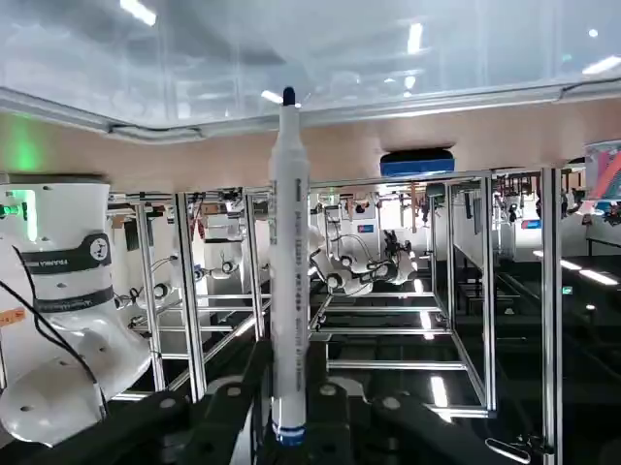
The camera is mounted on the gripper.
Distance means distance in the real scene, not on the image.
What's the distance between the spot at 138,119 and the spot at 72,349?
That's roughly 531 millimeters.
Ranking the spot at 591,108 and the spot at 491,319 by distance from the camera, which comes out farther?
The spot at 491,319 lies farther out.
What depth would a depth sensor at the camera report for the spot at 355,155?
The camera is 556 millimeters from the spot at 355,155.
does the spot at 272,32 sit further than 50 millimeters away from the lens
Reply YES or NO.
YES
